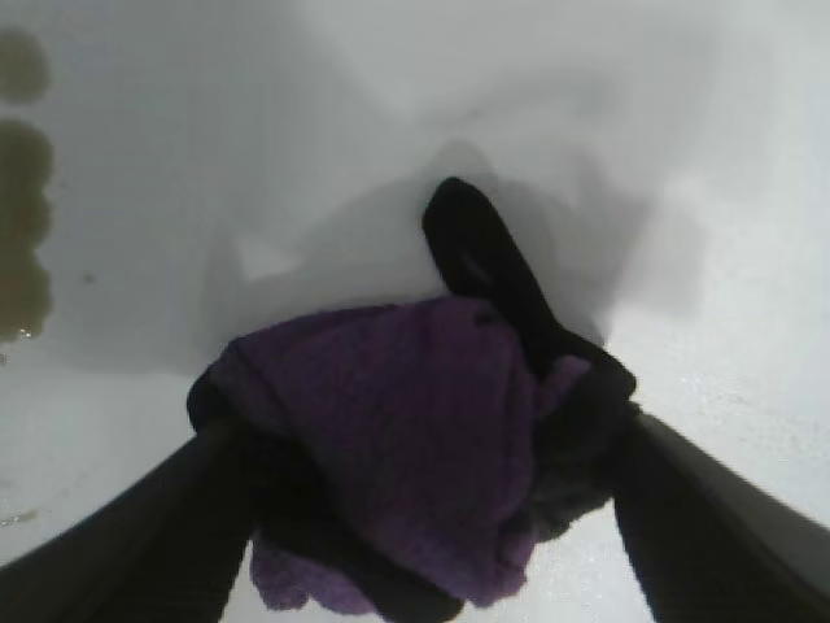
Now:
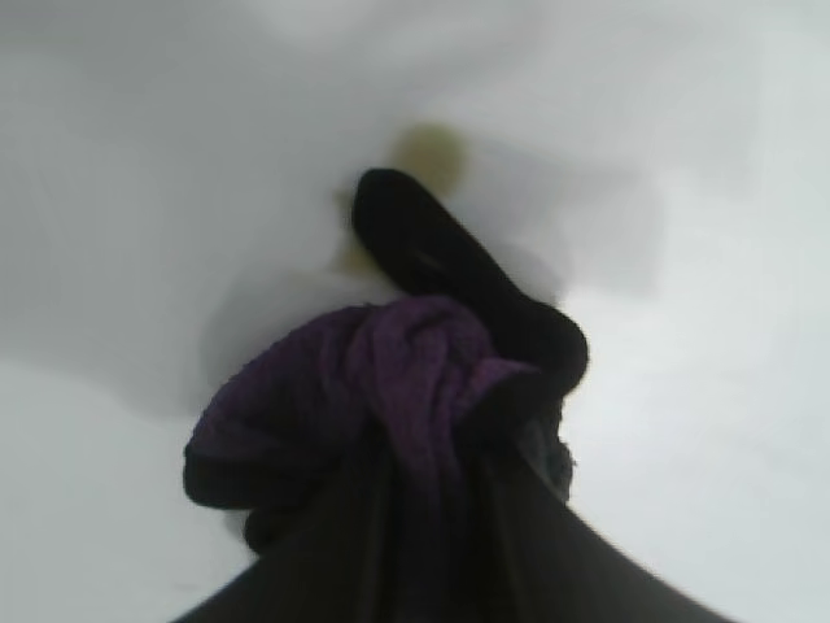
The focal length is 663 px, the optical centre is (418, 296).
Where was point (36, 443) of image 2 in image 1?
out of view
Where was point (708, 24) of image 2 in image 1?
out of view
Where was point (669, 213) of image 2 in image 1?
[197, 52]
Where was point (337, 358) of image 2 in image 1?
moved
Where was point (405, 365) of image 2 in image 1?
moved
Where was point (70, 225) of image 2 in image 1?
out of view
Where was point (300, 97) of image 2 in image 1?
out of view
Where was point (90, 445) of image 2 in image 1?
out of view
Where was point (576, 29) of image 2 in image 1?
out of view
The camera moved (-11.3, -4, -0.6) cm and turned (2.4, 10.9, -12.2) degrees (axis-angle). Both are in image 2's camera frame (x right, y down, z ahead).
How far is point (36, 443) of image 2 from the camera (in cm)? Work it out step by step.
Same point in image 1: out of view, so can't triangulate
Depth by eye ≈ 14.7 cm
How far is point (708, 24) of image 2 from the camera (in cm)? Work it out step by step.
Same point in image 1: out of view, so can't triangulate
Depth by eye ≈ 13.0 cm
